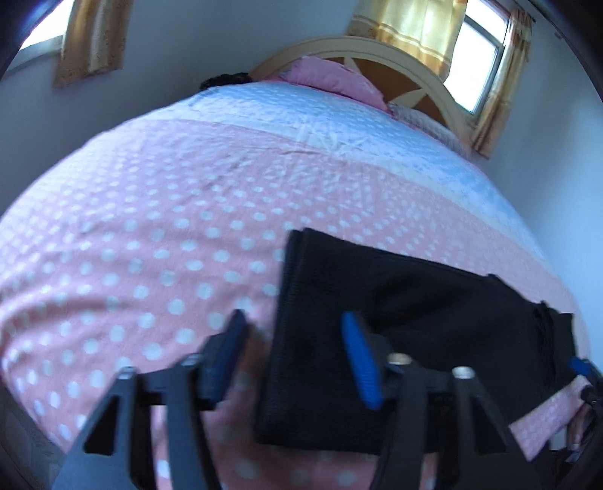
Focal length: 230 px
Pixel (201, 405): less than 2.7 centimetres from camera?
No
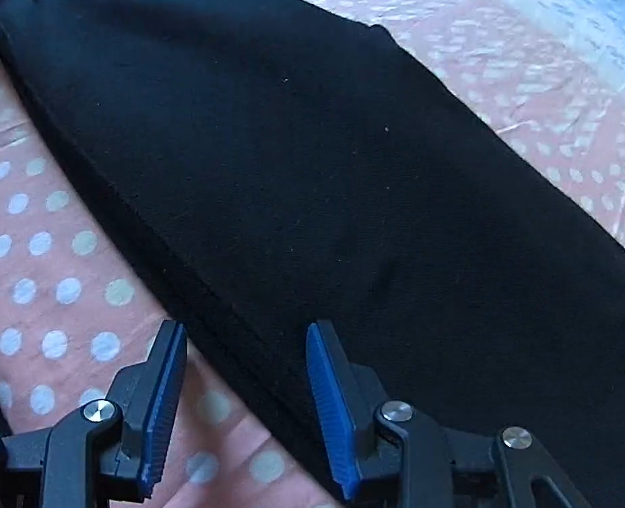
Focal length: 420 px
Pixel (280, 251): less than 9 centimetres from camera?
No
